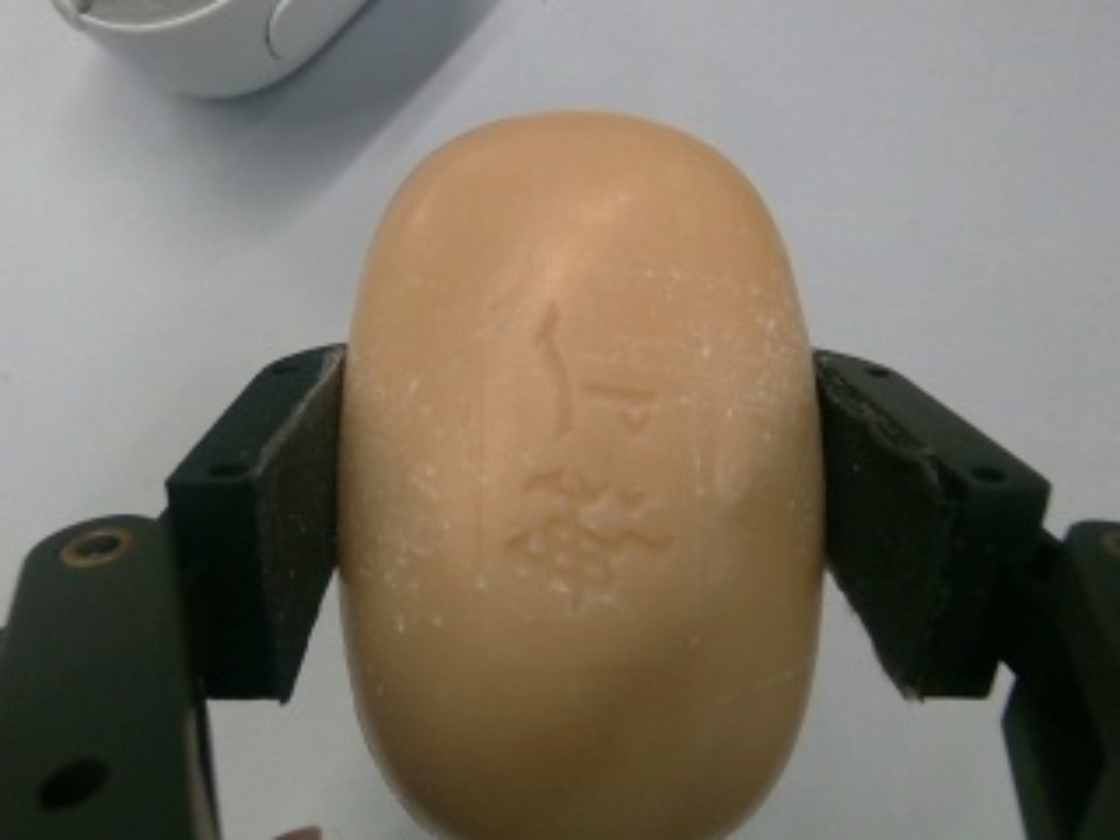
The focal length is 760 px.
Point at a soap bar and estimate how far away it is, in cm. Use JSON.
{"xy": [582, 470], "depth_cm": 7.8}
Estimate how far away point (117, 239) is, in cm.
21.9
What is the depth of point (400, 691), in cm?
7.9
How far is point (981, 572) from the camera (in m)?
0.072
